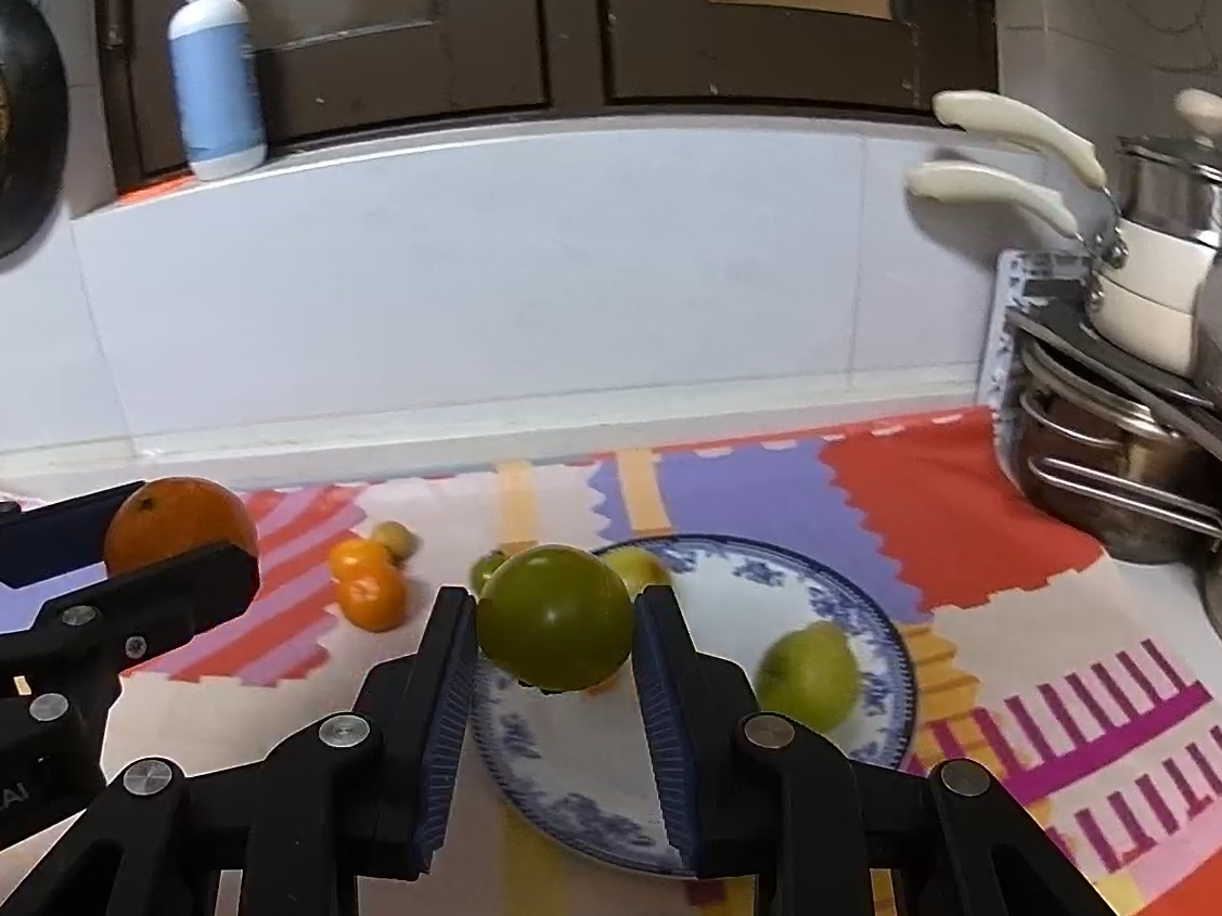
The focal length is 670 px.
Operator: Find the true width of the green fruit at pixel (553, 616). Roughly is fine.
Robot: 27 millimeters.
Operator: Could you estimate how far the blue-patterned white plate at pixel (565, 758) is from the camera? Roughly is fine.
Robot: 271 millimeters.
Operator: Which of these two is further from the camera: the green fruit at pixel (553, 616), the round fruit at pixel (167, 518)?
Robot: The round fruit.
